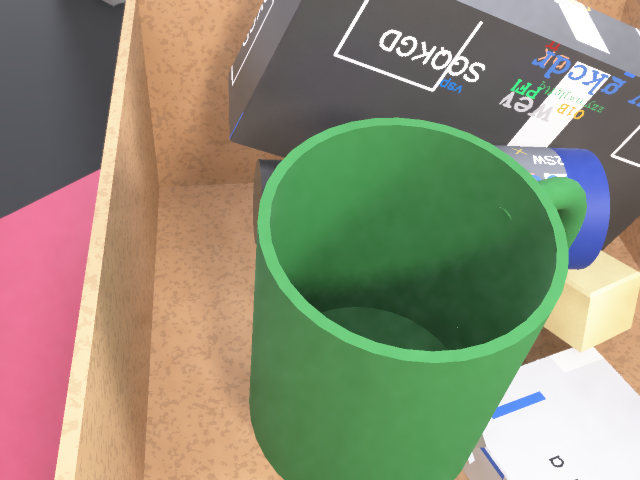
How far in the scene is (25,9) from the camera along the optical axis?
2333 mm

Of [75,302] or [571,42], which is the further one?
[75,302]

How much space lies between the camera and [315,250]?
263 mm

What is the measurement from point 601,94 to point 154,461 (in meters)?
0.227

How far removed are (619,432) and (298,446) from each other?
14.4cm

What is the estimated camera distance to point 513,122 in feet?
1.046

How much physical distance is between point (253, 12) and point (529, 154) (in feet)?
0.588

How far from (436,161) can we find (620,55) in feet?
0.395

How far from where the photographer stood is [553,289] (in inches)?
7.78

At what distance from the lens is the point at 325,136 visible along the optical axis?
0.223 metres

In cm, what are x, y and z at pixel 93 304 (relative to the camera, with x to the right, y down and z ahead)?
(-6.4, 1.8, 23.0)

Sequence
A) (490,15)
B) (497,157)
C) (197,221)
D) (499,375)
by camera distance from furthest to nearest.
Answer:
(197,221)
(490,15)
(497,157)
(499,375)

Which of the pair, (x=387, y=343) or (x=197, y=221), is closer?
(x=387, y=343)

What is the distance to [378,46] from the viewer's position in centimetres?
28.7

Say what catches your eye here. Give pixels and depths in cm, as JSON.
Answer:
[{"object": "mug", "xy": [403, 278], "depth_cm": 28.3}]

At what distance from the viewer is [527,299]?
0.226 meters

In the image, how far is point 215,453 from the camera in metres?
0.331

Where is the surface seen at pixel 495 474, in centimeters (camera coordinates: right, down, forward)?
(6.5, 8.7, 30.4)
